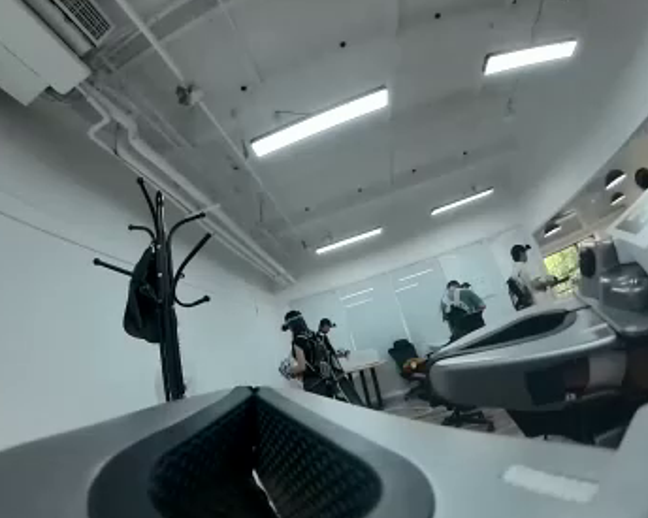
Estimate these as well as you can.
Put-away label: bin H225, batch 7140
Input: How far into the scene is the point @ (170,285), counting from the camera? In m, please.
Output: Around 0.70 m.
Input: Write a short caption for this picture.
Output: People working in a bright white room
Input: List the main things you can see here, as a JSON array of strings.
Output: ["coat stand", "dark bag or garment", "ceiling lights", "pipes", "people", "table", "office chair", "grey and black equipment"]
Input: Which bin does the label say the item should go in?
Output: H225
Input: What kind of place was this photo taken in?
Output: It is an indoor room with white walls, exposed ceiling pipes and long ceiling lights.
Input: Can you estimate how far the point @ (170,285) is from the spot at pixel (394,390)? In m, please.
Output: Around 4.81 m.
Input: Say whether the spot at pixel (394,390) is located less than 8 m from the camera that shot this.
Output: Yes.
